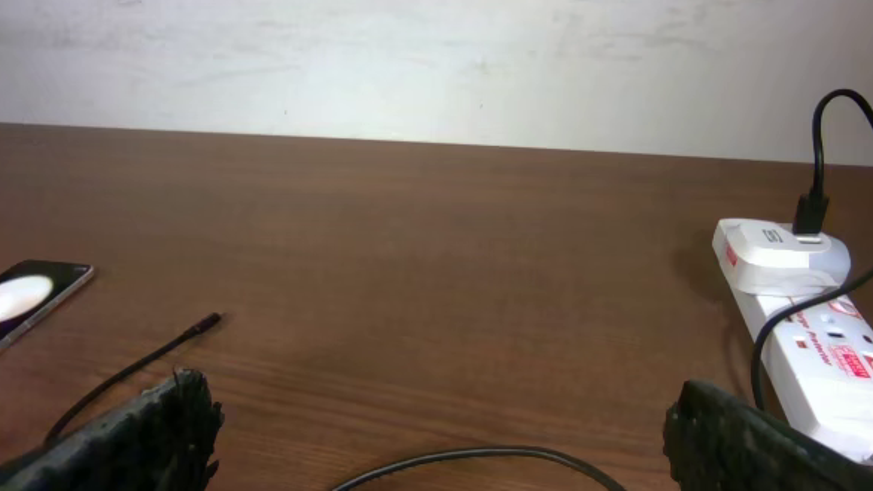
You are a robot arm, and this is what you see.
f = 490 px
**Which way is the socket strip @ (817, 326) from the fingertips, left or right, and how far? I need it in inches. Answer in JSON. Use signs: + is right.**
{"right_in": 9.0}

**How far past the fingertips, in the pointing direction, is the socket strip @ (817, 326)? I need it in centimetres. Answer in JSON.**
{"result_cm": 17.4}

